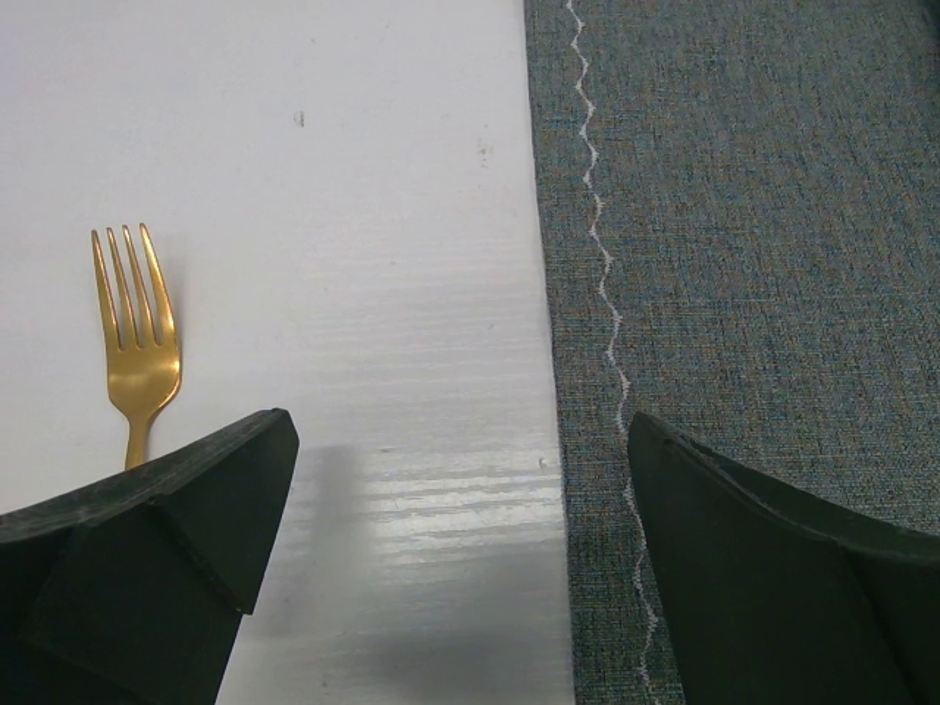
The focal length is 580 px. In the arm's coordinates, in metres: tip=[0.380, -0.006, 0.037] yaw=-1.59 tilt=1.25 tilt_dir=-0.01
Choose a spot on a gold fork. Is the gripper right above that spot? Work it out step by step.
Gold fork: at (144, 363)
Where the gripper would land: (464, 443)
Error right in the image ≈ -0.104 m
Error up in the image ≈ 0.025 m
Image right, in the arm's axes = (cos(yaw), sin(yaw)) = (cos(-1.59), sin(-1.59)) = (-0.019, -1.000)
Image up, in the arm's axes = (-sin(yaw), cos(yaw)) = (1.000, -0.019)
Move = error right * image right + error up * image up = -0.104 * (-0.019, -1.000) + 0.025 * (1.000, -0.019) = (0.027, 0.104) m
Goal = tip + move = (0.380, -0.006) + (0.027, 0.104) = (0.407, 0.098) m
Length of the move = sqrt(0.027^2 + 0.104^2) = 0.107 m
Lined up (within 0.02 m)? 0.107 >= 0.02, so no
